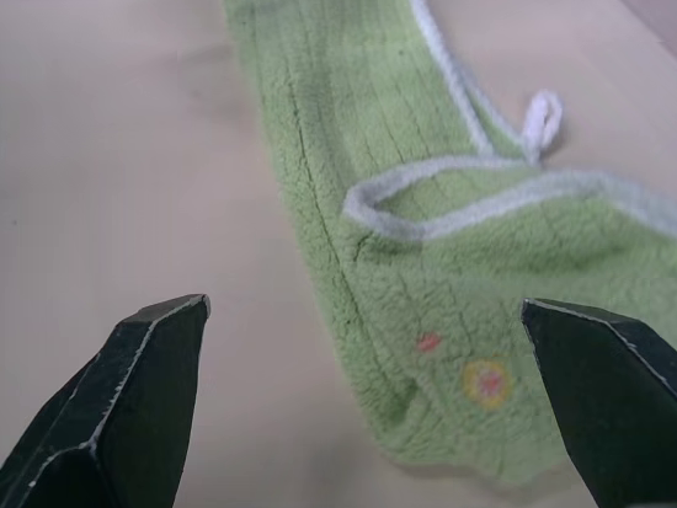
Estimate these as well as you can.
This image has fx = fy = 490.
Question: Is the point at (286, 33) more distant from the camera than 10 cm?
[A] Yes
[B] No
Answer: [A]

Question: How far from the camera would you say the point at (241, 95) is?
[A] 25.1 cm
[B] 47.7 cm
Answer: [A]

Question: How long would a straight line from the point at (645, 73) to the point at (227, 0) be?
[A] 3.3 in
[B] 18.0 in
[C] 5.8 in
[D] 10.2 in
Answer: [D]

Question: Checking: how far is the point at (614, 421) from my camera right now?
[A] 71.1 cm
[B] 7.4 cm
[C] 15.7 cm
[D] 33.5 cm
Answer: [B]

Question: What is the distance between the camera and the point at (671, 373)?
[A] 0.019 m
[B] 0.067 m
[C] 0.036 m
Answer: [B]

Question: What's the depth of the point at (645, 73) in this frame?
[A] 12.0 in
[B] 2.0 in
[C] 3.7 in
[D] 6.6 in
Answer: [A]

